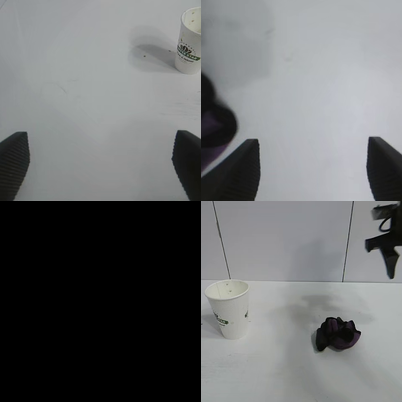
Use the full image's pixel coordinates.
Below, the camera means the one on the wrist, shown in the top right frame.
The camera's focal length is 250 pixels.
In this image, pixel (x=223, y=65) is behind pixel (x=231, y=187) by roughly seventeen centimetres.
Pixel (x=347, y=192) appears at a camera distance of thirty centimetres.
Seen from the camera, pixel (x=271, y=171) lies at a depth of twenty-eight centimetres.
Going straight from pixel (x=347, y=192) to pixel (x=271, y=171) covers ten centimetres.
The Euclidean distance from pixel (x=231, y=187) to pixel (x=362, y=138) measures twenty-three centimetres.
